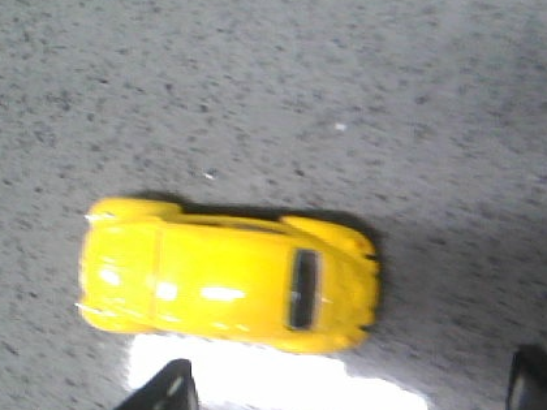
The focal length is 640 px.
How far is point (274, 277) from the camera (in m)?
0.208
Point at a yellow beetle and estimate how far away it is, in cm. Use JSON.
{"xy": [289, 283], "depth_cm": 20.8}
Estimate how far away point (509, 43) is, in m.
0.233
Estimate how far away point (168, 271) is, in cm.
21.4
